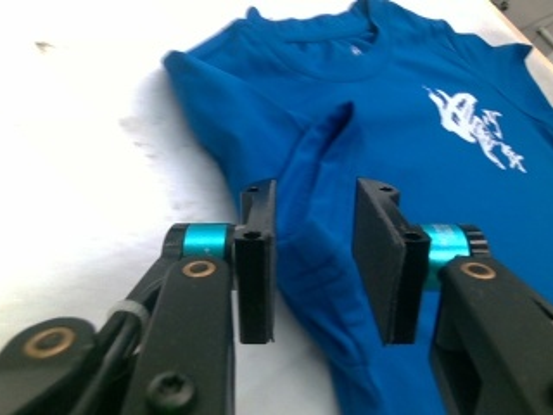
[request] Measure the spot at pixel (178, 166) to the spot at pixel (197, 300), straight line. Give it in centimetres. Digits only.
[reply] 10.6
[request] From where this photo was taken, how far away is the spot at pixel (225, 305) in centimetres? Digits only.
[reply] 6.3
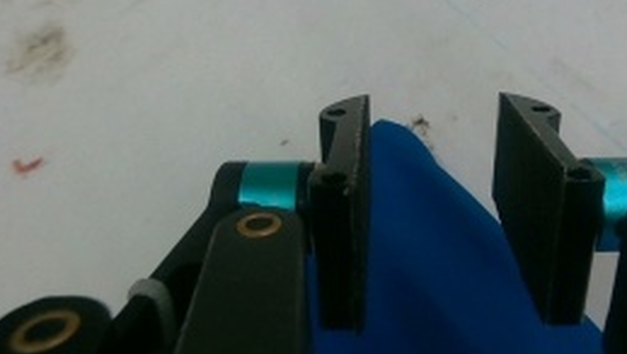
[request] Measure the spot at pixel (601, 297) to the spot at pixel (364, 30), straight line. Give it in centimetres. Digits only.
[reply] 11.7
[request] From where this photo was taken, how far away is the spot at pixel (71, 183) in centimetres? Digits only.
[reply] 19.0
